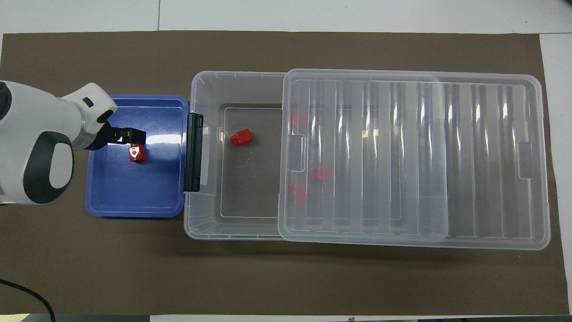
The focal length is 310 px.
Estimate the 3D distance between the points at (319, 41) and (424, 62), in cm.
31.0
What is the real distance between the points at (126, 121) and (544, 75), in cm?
120.3
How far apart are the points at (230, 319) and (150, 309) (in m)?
0.214
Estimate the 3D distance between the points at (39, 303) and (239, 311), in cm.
52.9
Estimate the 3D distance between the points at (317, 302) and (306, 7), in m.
0.840
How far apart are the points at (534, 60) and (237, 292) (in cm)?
106.5
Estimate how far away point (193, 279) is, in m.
0.817
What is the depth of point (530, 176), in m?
0.670
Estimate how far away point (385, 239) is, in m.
0.654
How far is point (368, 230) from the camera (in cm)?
66.4
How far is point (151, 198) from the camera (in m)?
0.841
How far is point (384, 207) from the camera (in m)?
0.669
